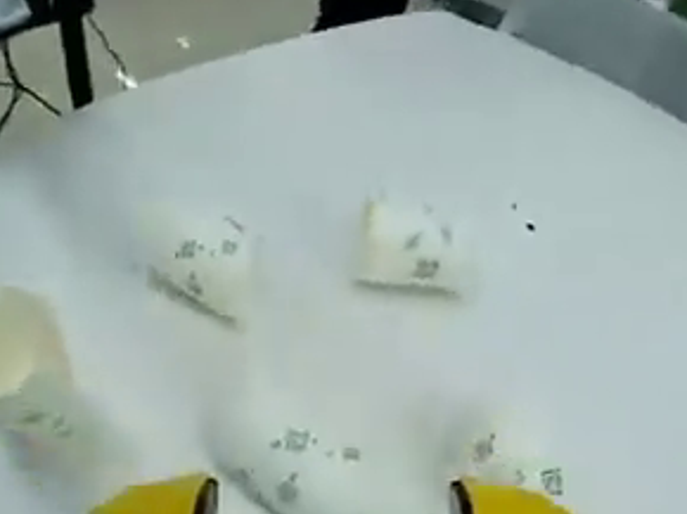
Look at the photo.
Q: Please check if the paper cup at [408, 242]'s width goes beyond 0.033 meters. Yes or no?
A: Yes
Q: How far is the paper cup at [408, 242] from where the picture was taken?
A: Around 346 millimeters
